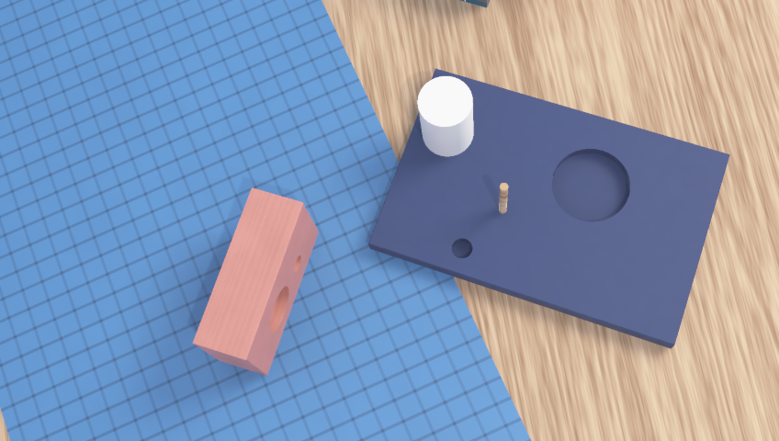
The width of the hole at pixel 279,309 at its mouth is 2.9 centimetres.
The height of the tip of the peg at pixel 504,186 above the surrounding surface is 4.2 centimetres.
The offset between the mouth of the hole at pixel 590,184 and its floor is 0.8 centimetres.
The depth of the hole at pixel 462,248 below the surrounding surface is 0.7 centimetres.
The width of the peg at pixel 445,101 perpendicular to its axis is 3.2 centimetres.
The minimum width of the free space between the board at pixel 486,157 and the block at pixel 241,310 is 3.4 centimetres.
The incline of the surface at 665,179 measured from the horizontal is 0 deg.
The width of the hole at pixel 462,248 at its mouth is 1.3 centimetres.
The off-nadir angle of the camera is 18 deg.
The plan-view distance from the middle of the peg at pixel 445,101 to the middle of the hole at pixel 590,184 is 9.4 centimetres.
